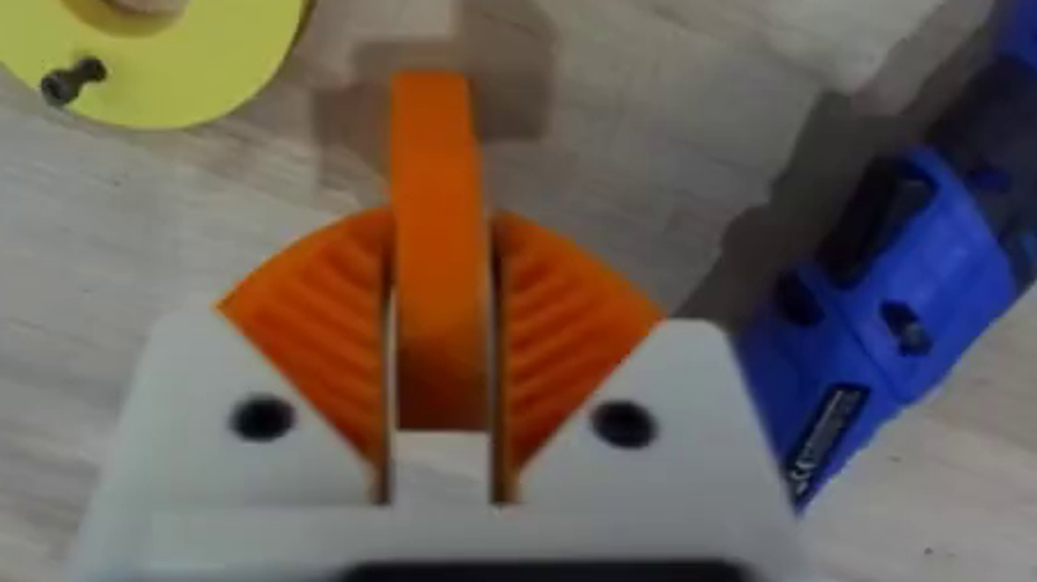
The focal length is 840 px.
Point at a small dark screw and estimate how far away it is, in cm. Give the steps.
Pixel: (65, 83)
Opposite edges: (44, 98), (100, 61)
Apparent size = √((100 - 44)² + (98 - 61)²) = 67 px
True size ≈ 1.6 cm
Distance from the camera = focal length · true size / apparent size = 840 · 1.6 / 67 = 20.1 cm
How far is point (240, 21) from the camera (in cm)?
20.3
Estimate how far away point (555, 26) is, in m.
0.216
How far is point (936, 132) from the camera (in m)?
0.203
